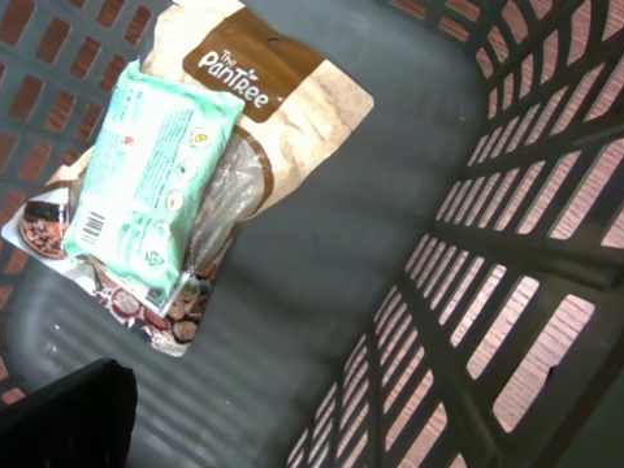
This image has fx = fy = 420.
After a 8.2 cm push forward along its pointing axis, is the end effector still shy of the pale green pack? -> yes
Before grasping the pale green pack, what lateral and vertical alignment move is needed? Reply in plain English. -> Needs 9.2 cm left and 2.6 cm up to point at the pale green pack.
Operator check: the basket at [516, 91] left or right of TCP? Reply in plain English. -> From what I can see, right.
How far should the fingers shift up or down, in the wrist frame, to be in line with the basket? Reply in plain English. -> I'd say 3.9 cm up.
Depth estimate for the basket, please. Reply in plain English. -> 25.1 cm from the camera.
